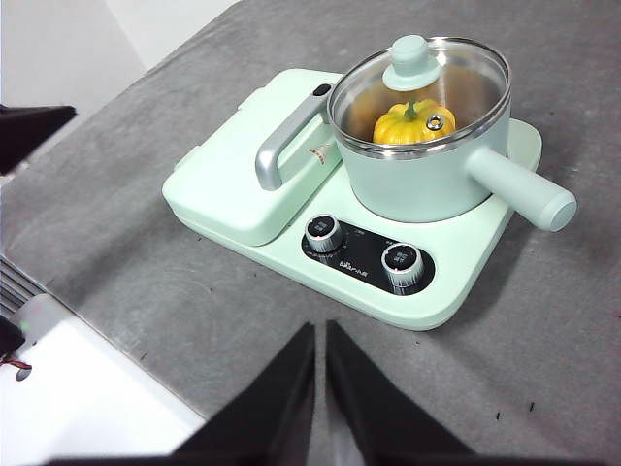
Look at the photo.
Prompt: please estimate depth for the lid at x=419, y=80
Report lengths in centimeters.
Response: 36.1 centimeters

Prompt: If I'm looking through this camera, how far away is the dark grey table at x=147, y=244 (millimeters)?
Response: 578 millimeters

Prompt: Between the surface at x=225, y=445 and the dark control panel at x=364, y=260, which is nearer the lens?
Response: the surface at x=225, y=445

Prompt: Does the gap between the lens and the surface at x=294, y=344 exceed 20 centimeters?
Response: no

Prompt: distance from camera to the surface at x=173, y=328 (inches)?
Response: 18.8 inches

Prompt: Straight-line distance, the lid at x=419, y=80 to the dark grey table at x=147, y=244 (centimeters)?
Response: 40.3 centimeters

